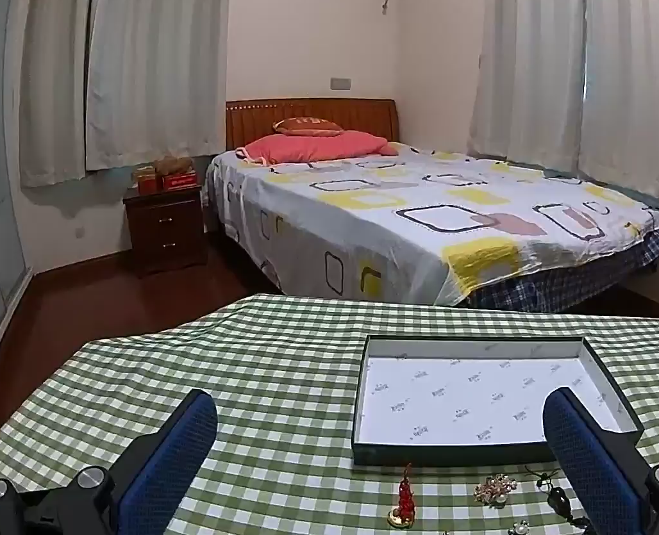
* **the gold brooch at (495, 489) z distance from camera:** 30 cm
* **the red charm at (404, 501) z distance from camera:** 31 cm
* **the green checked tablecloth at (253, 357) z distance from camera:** 56 cm
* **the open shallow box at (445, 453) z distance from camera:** 34 cm
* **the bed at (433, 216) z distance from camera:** 98 cm
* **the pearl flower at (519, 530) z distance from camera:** 26 cm
